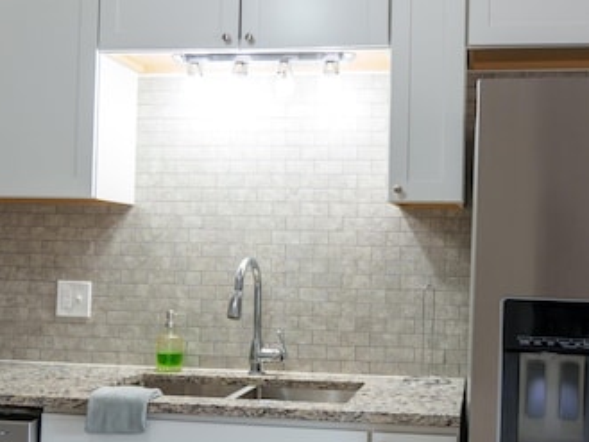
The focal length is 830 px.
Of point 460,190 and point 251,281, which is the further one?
point 251,281

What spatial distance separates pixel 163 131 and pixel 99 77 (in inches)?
13.5

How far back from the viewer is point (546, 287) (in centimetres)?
196

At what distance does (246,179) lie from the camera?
288 cm

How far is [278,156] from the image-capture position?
9.38ft

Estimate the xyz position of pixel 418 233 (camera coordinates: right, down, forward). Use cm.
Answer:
(41, 4, 274)

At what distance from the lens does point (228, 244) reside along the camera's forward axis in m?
2.89

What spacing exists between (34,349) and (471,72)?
182 centimetres

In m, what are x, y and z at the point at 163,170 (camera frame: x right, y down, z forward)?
(-0.46, -0.18, 2.95)

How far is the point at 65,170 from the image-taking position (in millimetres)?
2670

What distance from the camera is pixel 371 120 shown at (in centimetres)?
278

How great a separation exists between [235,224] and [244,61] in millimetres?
567

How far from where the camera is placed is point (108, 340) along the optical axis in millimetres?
2974

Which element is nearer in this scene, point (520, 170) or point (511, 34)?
point (520, 170)

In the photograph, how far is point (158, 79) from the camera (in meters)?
2.95

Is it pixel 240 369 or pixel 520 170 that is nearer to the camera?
pixel 520 170

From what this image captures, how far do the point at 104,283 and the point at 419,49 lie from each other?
1387 millimetres

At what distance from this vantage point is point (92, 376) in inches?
107

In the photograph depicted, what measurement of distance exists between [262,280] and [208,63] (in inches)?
29.2

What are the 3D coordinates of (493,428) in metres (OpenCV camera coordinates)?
(0.49, 0.51, 1.98)

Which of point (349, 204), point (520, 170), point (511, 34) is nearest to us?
point (520, 170)

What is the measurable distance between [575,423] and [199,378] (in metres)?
1.27

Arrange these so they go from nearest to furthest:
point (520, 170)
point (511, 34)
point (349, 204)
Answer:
point (520, 170)
point (511, 34)
point (349, 204)
